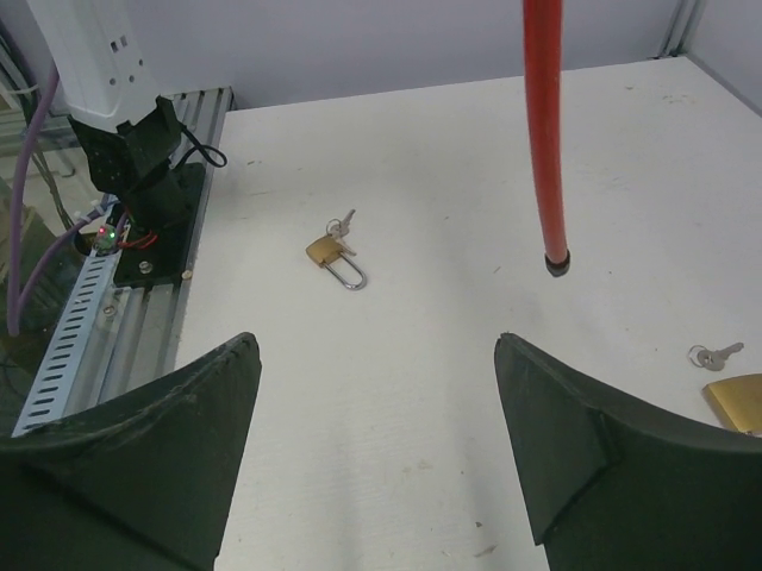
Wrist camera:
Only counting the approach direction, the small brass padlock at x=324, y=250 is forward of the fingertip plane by 245 mm.
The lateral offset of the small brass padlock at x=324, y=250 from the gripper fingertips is 58 mm left.
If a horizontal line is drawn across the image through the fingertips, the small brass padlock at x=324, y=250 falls above it.
